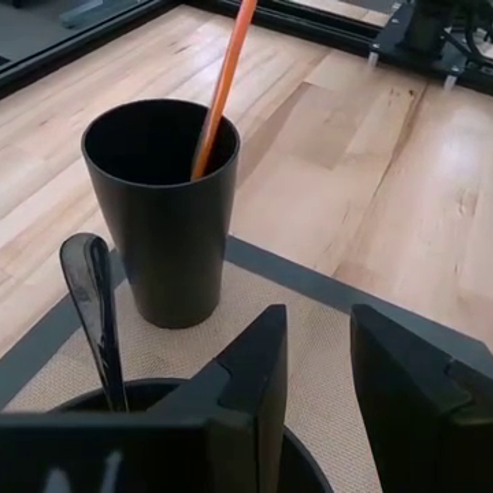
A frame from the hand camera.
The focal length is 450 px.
How wide do my fingers need to spread to hold the black cup near 166,211? Roughly is fine.

7cm

Quick question, how long is the black cup near 166,211? Roughly is fine.

14cm

Estimate depth: the black cup near 166,211. Roughly is fine.

21cm

Estimate how far from the lens the orange utensil near 240,40 is. Roughly is fine.

22cm

